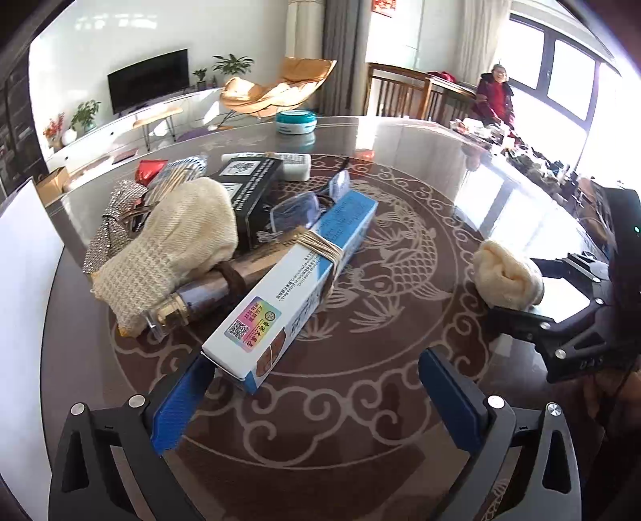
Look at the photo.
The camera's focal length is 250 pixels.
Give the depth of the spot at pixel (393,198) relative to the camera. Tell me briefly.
I'd say 28cm.
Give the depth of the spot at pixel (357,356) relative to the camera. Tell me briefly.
I'd say 15cm.
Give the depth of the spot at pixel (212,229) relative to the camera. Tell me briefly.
I'd say 15cm.
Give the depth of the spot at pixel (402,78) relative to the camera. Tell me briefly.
I'd say 176cm.
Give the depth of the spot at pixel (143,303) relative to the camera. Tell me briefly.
I'd say 12cm.
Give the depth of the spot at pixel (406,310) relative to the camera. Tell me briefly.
I'd say 18cm.
